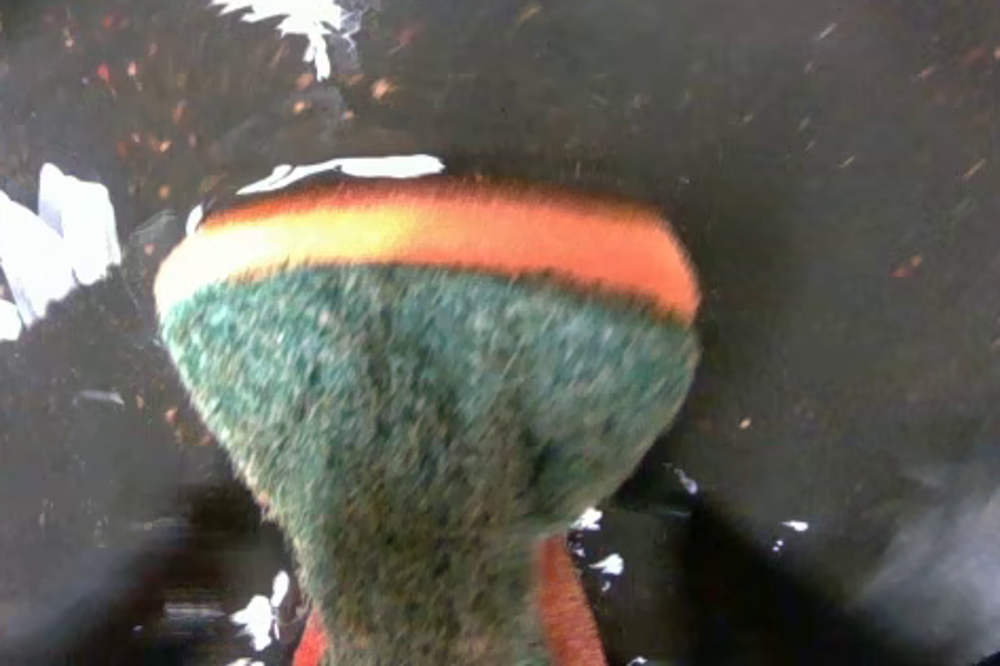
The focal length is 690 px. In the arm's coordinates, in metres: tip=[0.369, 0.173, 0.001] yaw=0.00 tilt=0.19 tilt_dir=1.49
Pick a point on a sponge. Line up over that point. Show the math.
Sponge: pixel (432, 341)
Where the gripper would land: (443, 530)
Gap right in the image ≈ -0.001 m
Gap up in the image ≈ 0.034 m
Image right, in the arm's axes = (cos(yaw), sin(yaw)) = (cos(0.00), sin(0.00)) = (1.000, 0.000)
Image up, in the arm's axes = (-sin(yaw), cos(yaw)) = (0.000, 1.000)
Move = gap right × image right + gap up × image up = -0.001 × (1.000, 0.000) + 0.034 × (0.000, 1.000) = (-0.001, 0.034) m
Goal = tip + move = (0.369, 0.173) + (-0.001, 0.034) = (0.368, 0.207) m
Distance to move = √((-0.001)² + 0.034²) = 0.034 m
Lined up already (within 0.02 m)? 0.034 ≥ 0.02, so no
